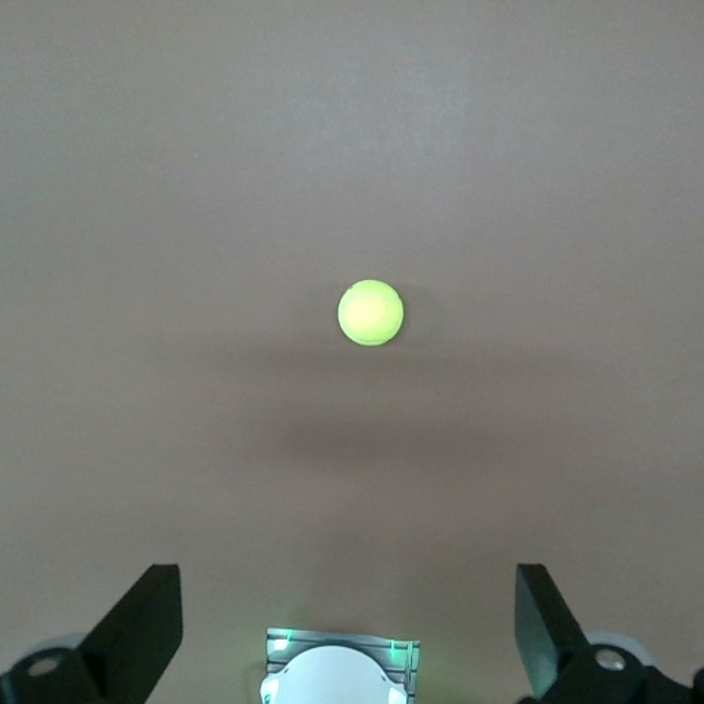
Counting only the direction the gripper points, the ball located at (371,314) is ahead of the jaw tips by 40cm.
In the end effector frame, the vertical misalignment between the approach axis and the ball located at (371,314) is 7cm up.
